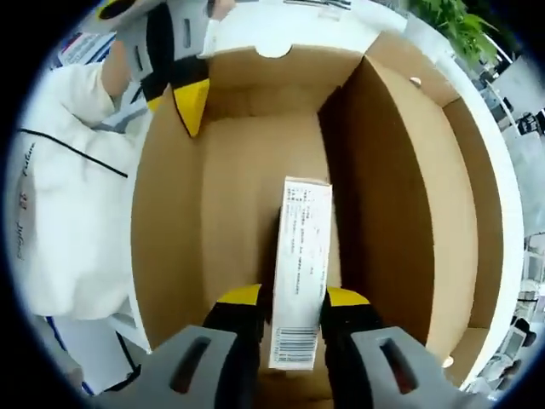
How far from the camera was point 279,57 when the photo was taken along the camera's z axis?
0.107m

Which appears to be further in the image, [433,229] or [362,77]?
[362,77]

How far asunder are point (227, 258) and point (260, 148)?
0.110 metres

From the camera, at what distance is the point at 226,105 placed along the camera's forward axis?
0.517 ft

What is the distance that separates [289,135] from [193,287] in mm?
173

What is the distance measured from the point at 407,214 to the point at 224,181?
6.05 inches

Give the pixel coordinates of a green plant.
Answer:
(465, 26)

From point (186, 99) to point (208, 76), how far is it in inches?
1.14

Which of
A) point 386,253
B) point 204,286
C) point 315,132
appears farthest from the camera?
point 315,132

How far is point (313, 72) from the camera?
0.404 ft

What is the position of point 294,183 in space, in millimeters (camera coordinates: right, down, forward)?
(4, -13, 98)

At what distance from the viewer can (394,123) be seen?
92mm

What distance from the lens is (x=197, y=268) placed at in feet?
0.450

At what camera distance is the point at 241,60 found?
10.5 cm

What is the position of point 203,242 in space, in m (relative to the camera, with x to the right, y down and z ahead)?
(-0.077, 0.032, 0.152)

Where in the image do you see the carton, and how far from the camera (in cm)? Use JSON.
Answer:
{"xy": [302, 246], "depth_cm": 9.3}

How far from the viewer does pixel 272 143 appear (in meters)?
0.175

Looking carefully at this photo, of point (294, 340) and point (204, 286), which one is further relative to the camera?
point (204, 286)

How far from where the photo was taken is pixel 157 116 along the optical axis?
8.2cm

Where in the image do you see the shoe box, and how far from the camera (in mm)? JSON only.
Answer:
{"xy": [392, 170], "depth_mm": 102}
